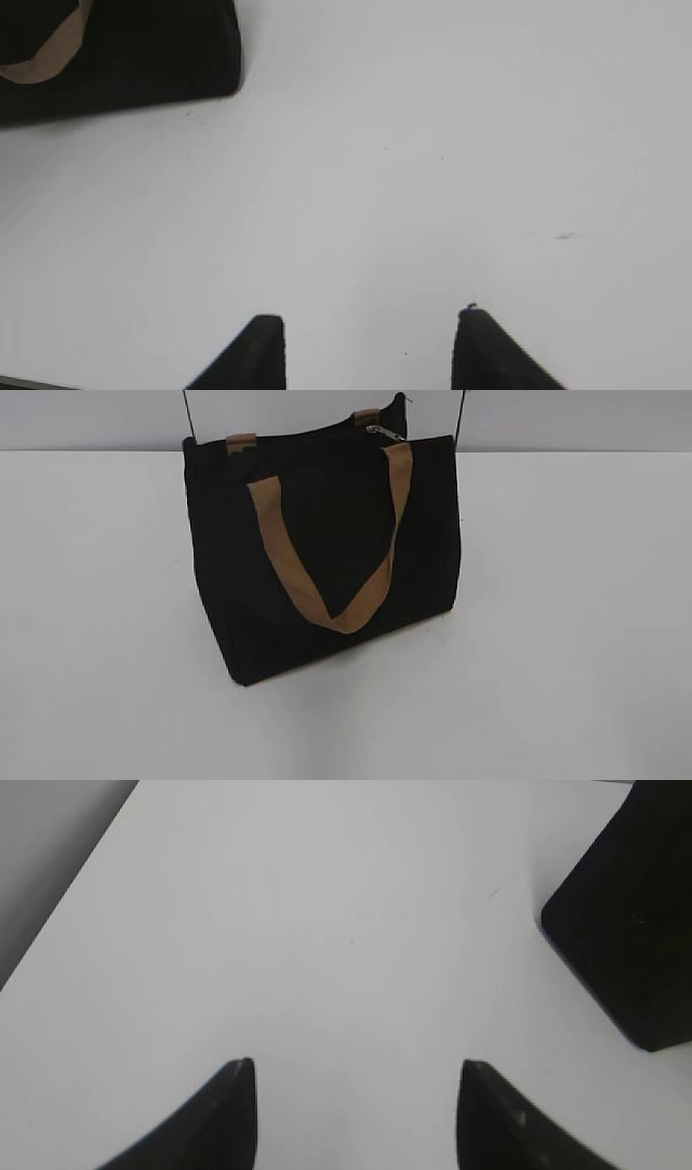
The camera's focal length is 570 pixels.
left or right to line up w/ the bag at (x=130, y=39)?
left

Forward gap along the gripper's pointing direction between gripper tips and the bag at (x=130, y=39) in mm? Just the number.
295

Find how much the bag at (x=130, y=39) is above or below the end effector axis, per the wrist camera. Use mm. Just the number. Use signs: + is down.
-36

